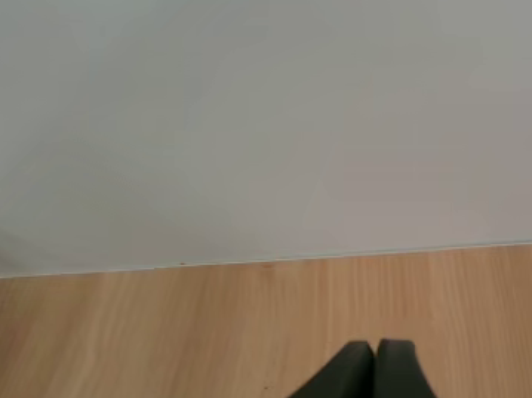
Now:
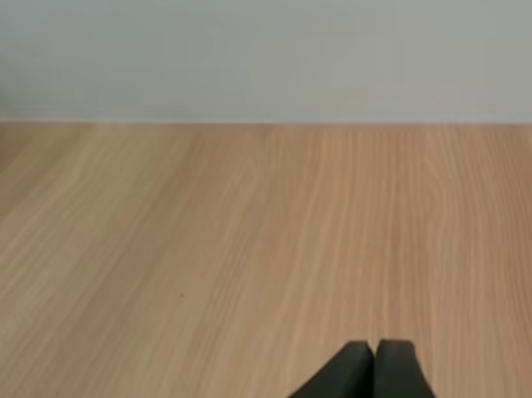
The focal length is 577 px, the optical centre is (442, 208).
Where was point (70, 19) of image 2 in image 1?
[61, 193]
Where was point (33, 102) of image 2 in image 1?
[37, 258]
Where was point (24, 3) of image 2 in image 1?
[13, 184]
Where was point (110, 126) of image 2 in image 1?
[116, 274]
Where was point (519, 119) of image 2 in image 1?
[523, 235]
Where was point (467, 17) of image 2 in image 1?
[465, 160]
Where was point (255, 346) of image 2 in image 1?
out of view
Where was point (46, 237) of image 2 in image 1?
out of view
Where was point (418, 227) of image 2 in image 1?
out of view
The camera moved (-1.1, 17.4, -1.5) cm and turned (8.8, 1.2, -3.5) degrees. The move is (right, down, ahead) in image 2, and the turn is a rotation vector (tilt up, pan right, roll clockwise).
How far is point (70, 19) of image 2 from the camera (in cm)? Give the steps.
Same point in image 1: (61, 193)
Lens distortion: too large to triangulate
Depth ≈ 41.9 cm
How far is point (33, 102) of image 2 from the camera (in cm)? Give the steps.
Same point in image 1: (37, 258)
Lens distortion: too large to triangulate
Depth ≈ 45.6 cm
